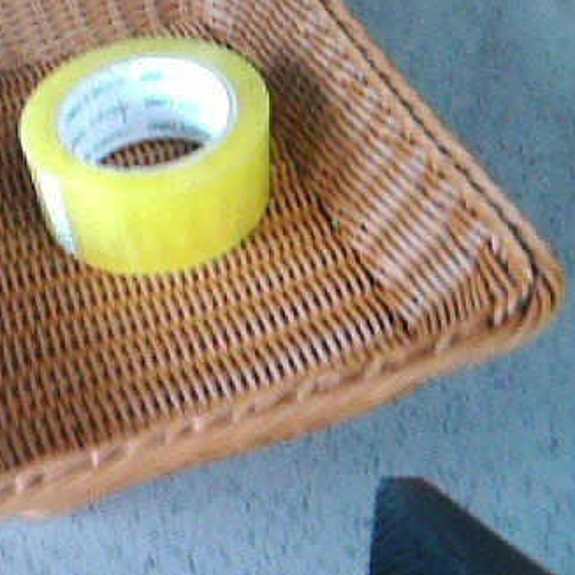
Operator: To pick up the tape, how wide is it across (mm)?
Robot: 102
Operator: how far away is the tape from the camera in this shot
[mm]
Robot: 351
